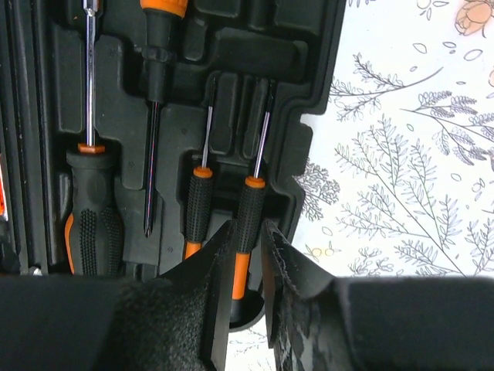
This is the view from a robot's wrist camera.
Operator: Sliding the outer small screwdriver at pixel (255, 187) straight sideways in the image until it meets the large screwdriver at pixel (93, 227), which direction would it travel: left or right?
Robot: left
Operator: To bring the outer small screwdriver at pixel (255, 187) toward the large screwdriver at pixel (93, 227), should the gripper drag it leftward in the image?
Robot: yes
